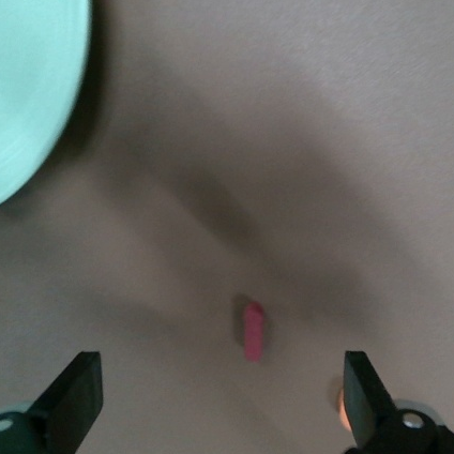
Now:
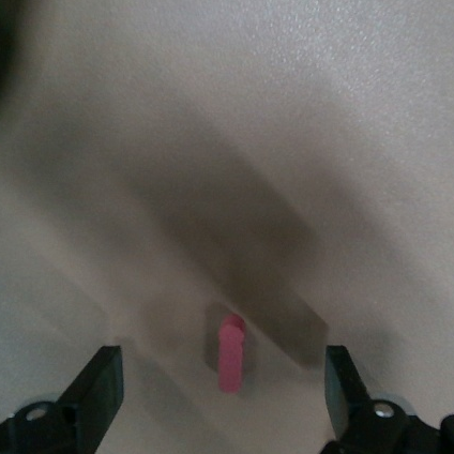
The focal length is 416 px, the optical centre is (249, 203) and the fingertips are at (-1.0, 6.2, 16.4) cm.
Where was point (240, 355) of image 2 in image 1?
[260, 333]
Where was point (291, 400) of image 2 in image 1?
[303, 365]
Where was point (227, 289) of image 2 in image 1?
[249, 281]
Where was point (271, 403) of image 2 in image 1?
[287, 367]
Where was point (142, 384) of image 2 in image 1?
[187, 357]
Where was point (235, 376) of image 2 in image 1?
[257, 349]
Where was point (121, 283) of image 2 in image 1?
[170, 276]
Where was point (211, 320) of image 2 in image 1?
[237, 306]
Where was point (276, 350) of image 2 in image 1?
[290, 326]
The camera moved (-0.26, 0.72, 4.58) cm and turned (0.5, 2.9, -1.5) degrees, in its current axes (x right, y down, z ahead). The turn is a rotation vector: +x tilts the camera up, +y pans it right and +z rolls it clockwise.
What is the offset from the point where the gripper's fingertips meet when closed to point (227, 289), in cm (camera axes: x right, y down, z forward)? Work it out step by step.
Same point in image 1: (249, 281)
Lens distortion: small
Without the rotation = (249, 281) rotated by (-0.5, -2.9, 1.5) degrees = (226, 285)
Parallax in y = 285 - 289 = -4 px, too small to triangulate
Depth ~ 15.0 cm
Right of the camera = (x - centre x) * depth / focal length = (227 - 249) * 15.0 / 416 = -0.8 cm
Down from the camera = (y - centre y) * depth / focal length = (289 - 203) * 15.0 / 416 = 3.1 cm
Offset = (right, down, depth) - fingertips = (-0.8, 3.1, 15.0) - (-1.0, 6.2, 16.4) = (0.2, -3.1, -1.4) cm
Between the fingers? no
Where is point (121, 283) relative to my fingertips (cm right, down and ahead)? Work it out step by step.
Same point in image 1: (170, 276)
Lens distortion: small
Without the rotation = (170, 276) rotated by (-0.5, -2.9, 1.5) degrees = (146, 278)
Parallax in x = 146 - 121 = 25 px
Pixels from centre = 146 - 249 = -103 px
Depth = (focal length * move right - pixels from centre * move ahead) / parallax = (416 * (-0.26) - (-103) * 4.58) / 25 = (-108.16 - (-471.74)) / 25 = 363.58 / 25 = 14.5 cm
Right of the camera = (x - centre x) * depth / focal length = (121 - 249) * 14.5 / 416 = -4.5 cm
Down from the camera = (y - centre y) * depth / focal length = (283 - 203) * 14.5 / 416 = 2.8 cm
Offset = (right, down, depth) - fingertips = (-4.5, 2.8, 14.5) - (-1.0, 6.2, 16.4) = (-3.5, -3.4, -1.9) cm
Between the fingers? no
